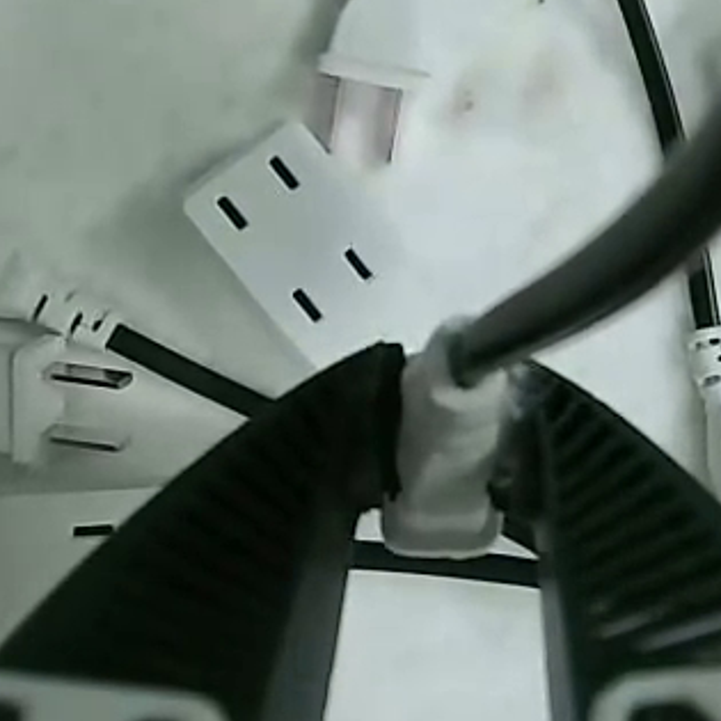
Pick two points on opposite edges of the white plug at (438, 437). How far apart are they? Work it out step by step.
Actual size ≈ 1.3 cm
Edge pixels: (400, 432), (504, 447)
Size in pixels = √((504 − 400)² + (447 − 432)²) = 105 px
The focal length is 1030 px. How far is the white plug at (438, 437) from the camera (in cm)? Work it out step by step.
Depth = focal length × actual size ÷ size in pixels = 1030 × 1.3 ÷ 105 = 12.8 cm
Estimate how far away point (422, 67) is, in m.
0.208
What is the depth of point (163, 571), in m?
0.094
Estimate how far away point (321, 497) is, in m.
0.106
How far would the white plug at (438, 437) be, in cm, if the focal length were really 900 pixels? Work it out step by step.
Depth = focal length × actual size ÷ size in pixels = 900 × 1.3 ÷ 105 = 11.1 cm
